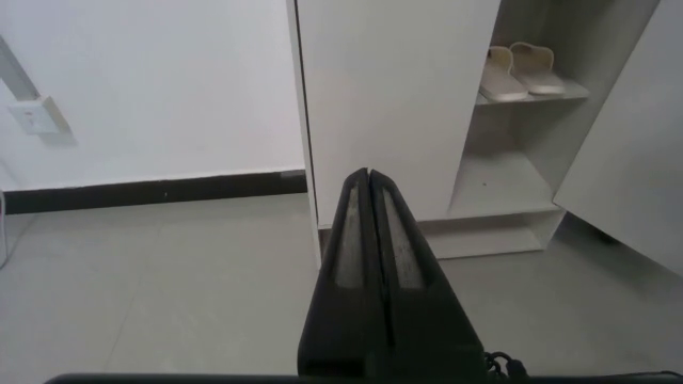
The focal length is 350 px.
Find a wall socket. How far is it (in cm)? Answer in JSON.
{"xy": [38, 117], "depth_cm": 66.7}
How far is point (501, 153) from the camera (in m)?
0.751
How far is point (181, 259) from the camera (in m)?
0.725
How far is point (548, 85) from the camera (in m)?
0.536
